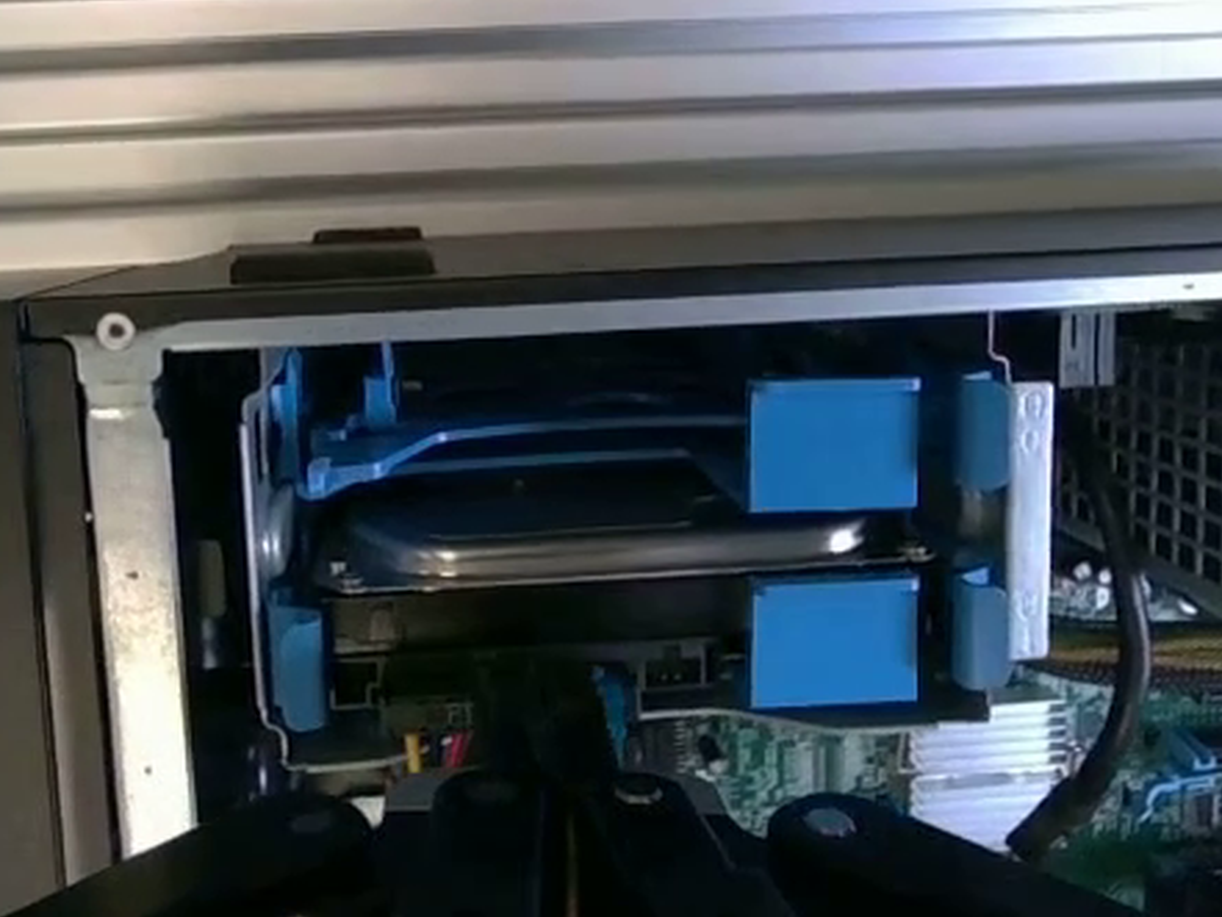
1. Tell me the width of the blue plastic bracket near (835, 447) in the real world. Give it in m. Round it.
That'd be about 0.03 m.
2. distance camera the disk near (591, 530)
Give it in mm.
That's 177 mm.
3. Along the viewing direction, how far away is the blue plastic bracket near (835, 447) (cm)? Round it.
Somewhere near 17 cm.
